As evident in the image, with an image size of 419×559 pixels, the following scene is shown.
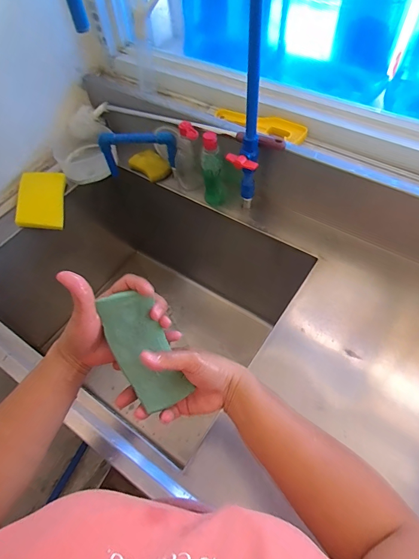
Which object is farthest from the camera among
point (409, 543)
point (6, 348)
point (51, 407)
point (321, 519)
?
point (6, 348)

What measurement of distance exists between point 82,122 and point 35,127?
0.158 m

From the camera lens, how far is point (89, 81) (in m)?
0.865

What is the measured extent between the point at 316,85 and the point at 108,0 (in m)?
0.514

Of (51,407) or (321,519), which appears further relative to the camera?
(51,407)

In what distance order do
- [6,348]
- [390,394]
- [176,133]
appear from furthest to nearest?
[176,133], [6,348], [390,394]

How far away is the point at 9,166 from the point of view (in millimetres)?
899

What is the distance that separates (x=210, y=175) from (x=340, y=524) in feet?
2.050

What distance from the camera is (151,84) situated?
0.828 meters

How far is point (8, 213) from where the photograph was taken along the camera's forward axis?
0.820m

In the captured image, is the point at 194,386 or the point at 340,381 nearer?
the point at 194,386

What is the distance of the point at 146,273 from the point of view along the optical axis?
1261 mm

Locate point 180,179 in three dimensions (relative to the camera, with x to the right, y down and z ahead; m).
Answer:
(-0.070, -0.241, 0.833)

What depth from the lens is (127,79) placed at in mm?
903

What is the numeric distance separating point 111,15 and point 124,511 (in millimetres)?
975

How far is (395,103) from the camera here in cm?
74.6

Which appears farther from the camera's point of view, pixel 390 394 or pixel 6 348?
pixel 6 348

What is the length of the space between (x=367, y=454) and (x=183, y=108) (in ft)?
2.488

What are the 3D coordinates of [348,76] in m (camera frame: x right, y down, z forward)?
(0.339, -0.497, 0.847)

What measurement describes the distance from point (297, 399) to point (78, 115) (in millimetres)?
844

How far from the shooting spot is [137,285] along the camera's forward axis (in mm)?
391

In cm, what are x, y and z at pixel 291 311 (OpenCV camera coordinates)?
(15.0, 5.9, 63.8)

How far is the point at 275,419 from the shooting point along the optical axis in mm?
363
